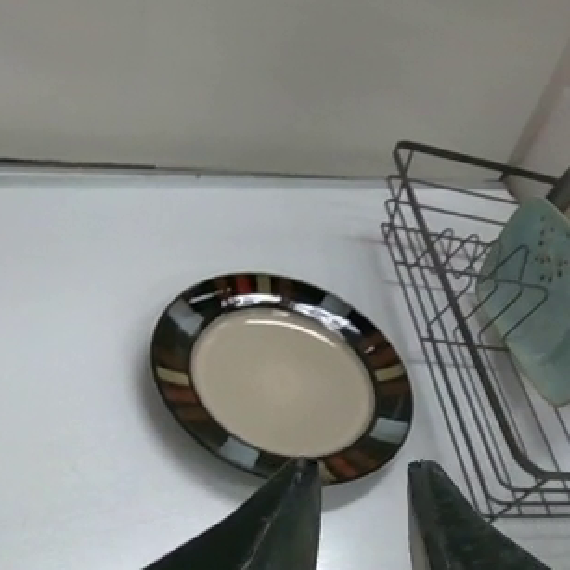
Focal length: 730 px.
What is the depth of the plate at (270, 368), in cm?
61.1
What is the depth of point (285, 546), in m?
0.107
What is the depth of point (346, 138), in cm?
84.2
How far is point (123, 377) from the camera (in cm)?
55.0
